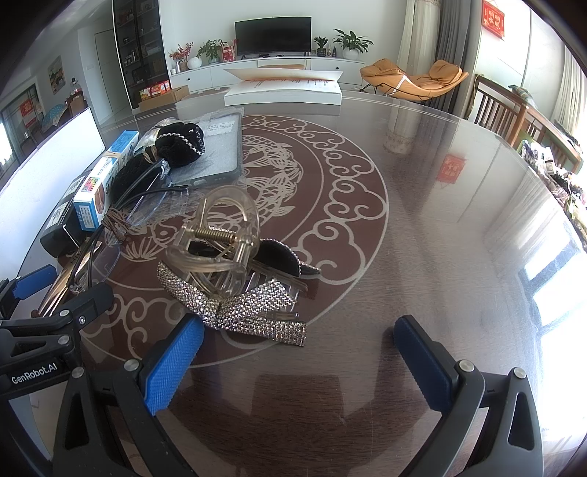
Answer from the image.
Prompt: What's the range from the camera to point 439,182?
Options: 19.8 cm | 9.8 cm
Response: 19.8 cm

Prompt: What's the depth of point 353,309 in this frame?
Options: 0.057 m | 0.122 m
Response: 0.122 m

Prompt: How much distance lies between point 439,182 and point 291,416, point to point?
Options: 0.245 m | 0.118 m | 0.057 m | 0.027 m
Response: 0.245 m

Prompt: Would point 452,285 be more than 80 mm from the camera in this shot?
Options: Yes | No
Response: Yes

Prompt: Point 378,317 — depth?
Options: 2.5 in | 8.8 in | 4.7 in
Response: 4.7 in

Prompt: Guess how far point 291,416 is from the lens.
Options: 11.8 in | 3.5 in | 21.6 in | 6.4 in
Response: 3.5 in

